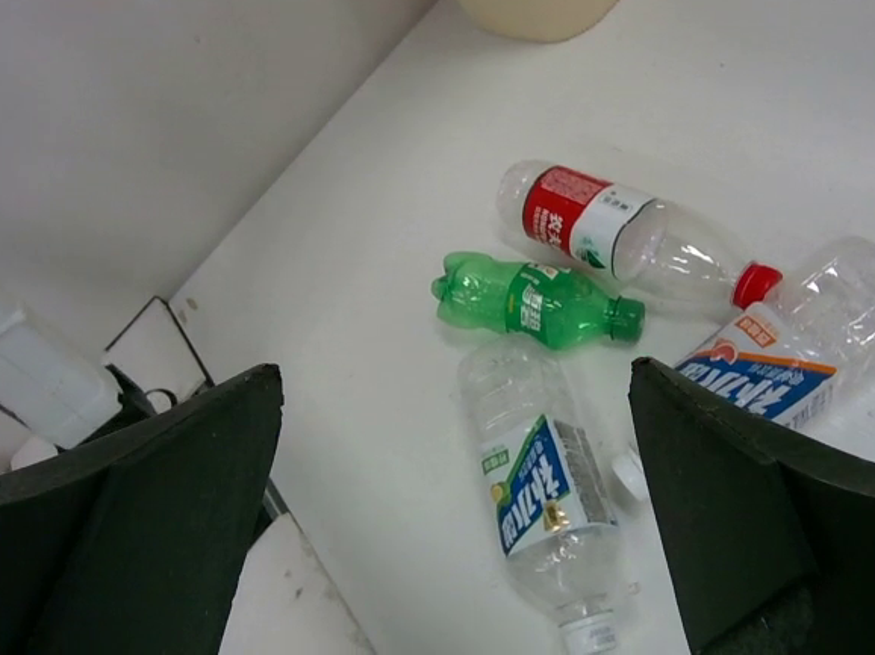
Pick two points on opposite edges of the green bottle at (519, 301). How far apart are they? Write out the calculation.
Real size ≈ 16.2 cm
Edges: (431, 285), (643, 324)
Size in pixels = √((643 - 431)² + (324 - 285)²) = 216 px
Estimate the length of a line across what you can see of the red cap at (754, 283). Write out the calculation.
Real size ≈ 3.1 cm
Edges: (736, 305), (769, 266)
Size in pixels = √((769 - 736)² + (305 - 266)²) = 51 px
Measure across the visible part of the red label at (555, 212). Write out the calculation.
Real size ≈ 6.0 cm
Edges: (539, 240), (579, 173)
Size in pixels = √((579 - 539)² + (240 - 173)²) = 78 px
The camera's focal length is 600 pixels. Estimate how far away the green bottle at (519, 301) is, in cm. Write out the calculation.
Distance = focal length · real size / size in pixels = 600 · 16.2 / 216 = 45.0 cm
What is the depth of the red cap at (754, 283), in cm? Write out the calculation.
Distance = focal length · real size / size in pixels = 600 · 3.1 / 51 = 36.5 cm
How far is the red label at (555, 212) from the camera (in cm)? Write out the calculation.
Distance = focal length · real size / size in pixels = 600 · 6.0 / 78 = 46.2 cm
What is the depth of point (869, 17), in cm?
46.6
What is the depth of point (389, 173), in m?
0.657
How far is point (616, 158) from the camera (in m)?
0.518
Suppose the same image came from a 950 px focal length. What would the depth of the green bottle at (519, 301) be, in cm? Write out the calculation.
Distance = focal length · real size / size in pixels = 950 · 16.2 / 216 = 71.2 cm
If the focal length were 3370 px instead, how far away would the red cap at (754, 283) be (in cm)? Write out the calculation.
Distance = focal length · real size / size in pixels = 3370 · 3.1 / 51 = 204.8 cm
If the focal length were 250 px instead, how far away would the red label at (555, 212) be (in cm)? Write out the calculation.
Distance = focal length · real size / size in pixels = 250 · 6.0 / 78 = 19.2 cm
